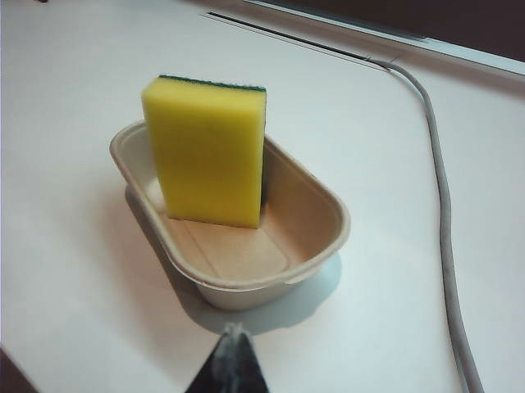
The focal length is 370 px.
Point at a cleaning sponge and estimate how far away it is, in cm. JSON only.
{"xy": [205, 124], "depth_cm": 21.7}
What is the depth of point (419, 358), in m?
0.212
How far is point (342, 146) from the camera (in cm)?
38.4
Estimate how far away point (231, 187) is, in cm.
25.0
